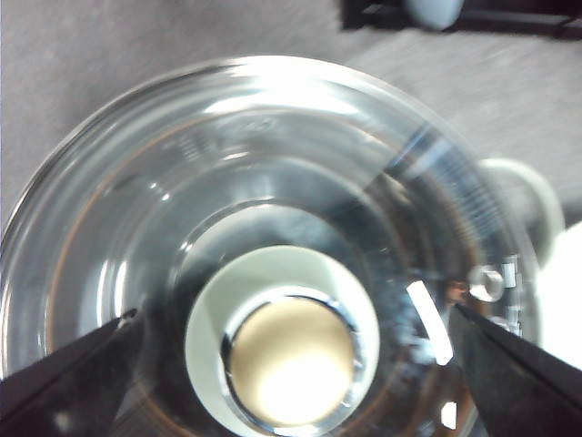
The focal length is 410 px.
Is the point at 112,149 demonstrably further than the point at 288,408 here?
Yes

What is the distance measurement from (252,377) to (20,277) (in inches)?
4.57

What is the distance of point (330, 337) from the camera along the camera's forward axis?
128mm

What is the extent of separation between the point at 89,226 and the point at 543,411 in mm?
189

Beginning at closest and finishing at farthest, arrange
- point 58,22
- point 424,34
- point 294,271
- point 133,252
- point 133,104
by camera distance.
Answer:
point 294,271 → point 133,104 → point 133,252 → point 58,22 → point 424,34

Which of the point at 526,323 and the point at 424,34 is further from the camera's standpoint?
the point at 424,34

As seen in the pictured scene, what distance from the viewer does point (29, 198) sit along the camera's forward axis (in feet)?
0.560

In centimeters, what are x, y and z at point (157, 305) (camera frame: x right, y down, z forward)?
(-9.4, 5.7, 26.9)

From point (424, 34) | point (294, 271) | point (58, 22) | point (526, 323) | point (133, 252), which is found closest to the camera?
point (294, 271)

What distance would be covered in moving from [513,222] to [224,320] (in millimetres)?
145

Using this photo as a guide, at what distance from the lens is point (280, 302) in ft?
0.422

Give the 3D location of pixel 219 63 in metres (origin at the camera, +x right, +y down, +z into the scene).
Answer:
(-0.037, -0.069, 0.185)

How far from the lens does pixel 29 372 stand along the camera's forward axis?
0.076 m

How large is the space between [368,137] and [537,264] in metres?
0.114

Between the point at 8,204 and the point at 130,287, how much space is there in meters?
0.137

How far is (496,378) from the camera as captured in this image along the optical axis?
0.298ft

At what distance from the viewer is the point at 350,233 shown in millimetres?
286

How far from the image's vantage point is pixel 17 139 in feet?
1.009

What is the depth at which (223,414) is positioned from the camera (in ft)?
0.484

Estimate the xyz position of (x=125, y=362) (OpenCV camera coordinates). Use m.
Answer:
(-0.041, 0.034, 0.097)

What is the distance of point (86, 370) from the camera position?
0.270 ft

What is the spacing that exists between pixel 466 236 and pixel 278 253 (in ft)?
0.355

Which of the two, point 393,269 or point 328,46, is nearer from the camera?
point 393,269
